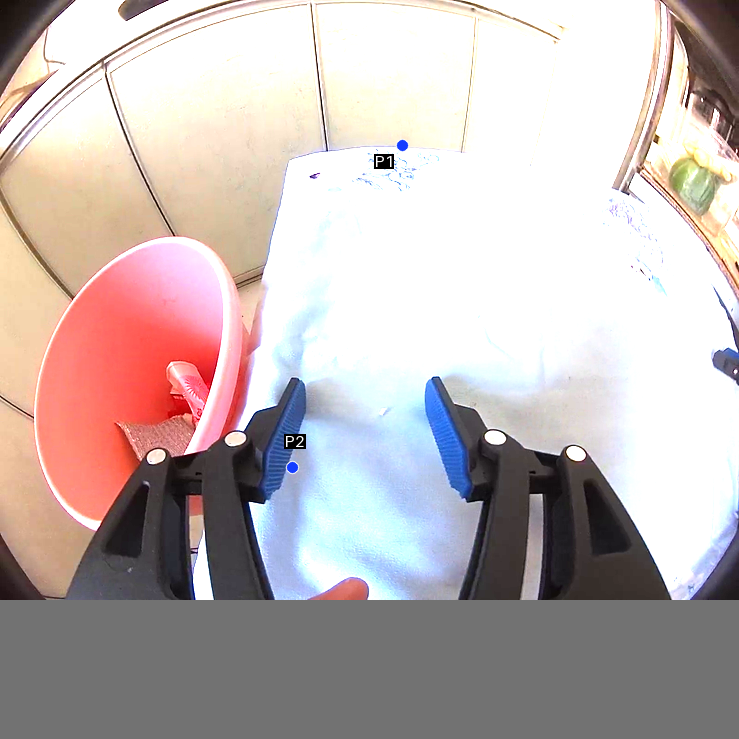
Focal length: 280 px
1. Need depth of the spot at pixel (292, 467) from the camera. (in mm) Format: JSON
{"result_mm": 105}
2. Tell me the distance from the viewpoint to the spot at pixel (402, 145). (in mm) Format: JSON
{"result_mm": 622}
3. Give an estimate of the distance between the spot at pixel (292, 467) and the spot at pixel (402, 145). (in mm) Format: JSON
{"result_mm": 719}
